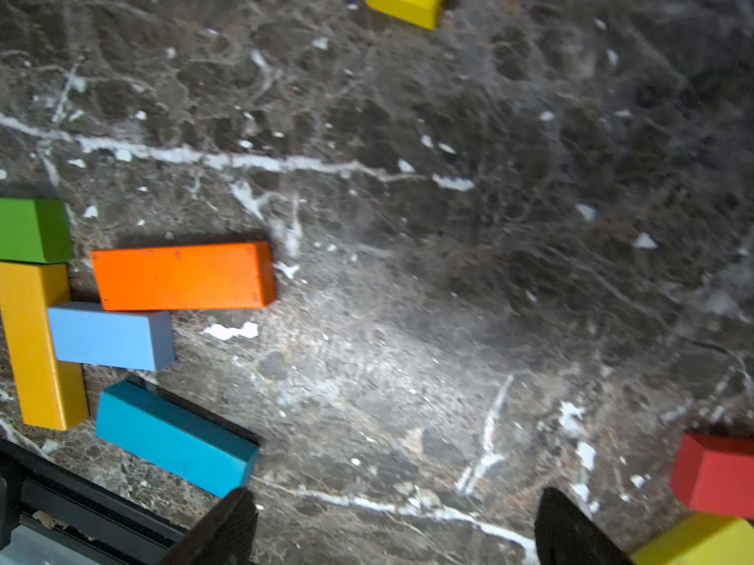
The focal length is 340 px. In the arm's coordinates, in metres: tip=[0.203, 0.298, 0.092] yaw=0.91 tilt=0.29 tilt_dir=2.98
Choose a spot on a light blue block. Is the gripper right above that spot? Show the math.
Light blue block: pixel (143, 424)
Spot straight below the gripper: (416, 381)
Offset right in the image ~ -0.151 m
Offset up in the image ~ -0.030 m
Image right, in the arm's axes = (cos(yaw), sin(yaw)) = (cos(0.91), sin(0.91)) = (0.614, 0.790)
Image up, in the arm's axes = (-sin(yaw), cos(yaw)) = (-0.790, 0.614)
Move = offset right * image right + offset up * image up = -0.151 * (0.614, 0.790) + (-0.030) * (-0.790, 0.614) = (-0.069, -0.138) m
Goal = tip + move = (0.203, 0.298) + (-0.069, -0.138) = (0.134, 0.160) m
Distance to move = sqrt((-0.069)**2 + (-0.138)**2) = 0.154 m
Lined up (within 0.02 m)? 0.154 >= 0.02, so no
